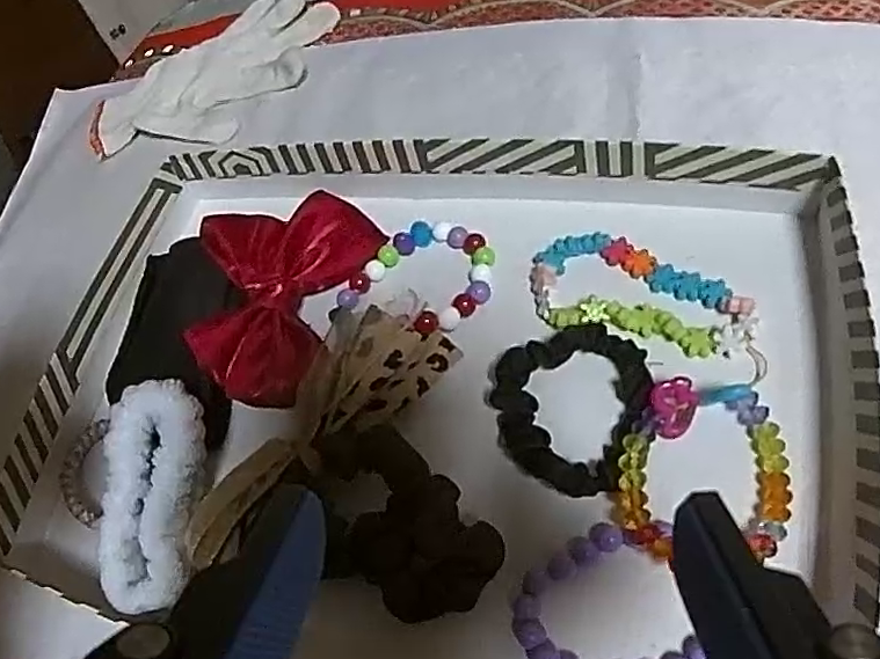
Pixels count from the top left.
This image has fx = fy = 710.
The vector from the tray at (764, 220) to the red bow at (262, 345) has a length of 8.6 inches.
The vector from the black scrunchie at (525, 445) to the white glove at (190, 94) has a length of 13.5 inches.
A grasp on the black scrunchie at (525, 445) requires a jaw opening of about 2.2 inches.
